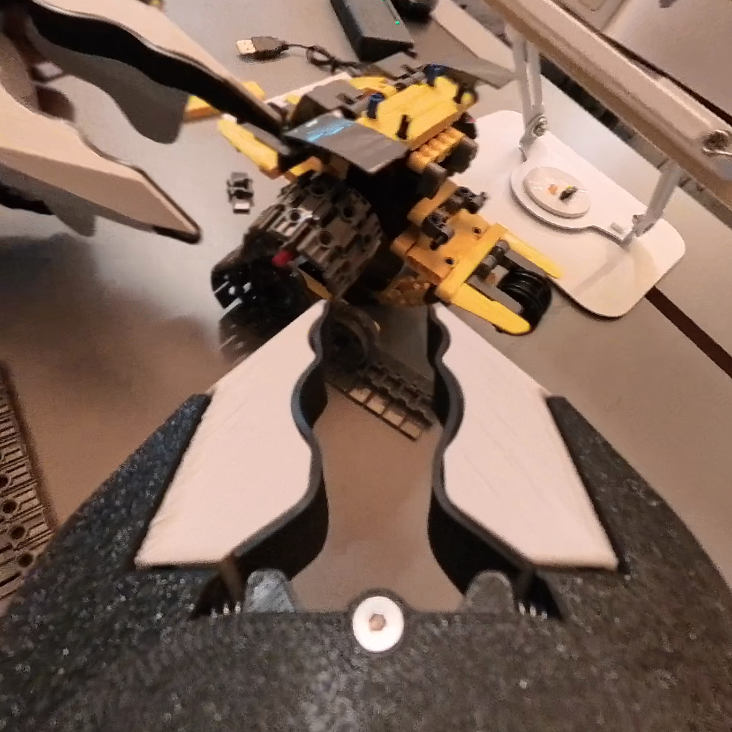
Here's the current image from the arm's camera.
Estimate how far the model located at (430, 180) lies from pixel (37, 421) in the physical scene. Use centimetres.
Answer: roughly 21 centimetres
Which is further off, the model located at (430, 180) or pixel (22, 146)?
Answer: the model located at (430, 180)
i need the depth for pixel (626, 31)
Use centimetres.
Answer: roughly 20 centimetres
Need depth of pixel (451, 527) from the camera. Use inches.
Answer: roughly 3 inches
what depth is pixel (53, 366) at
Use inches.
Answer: roughly 9 inches
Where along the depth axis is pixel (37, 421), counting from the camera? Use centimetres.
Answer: roughly 21 centimetres
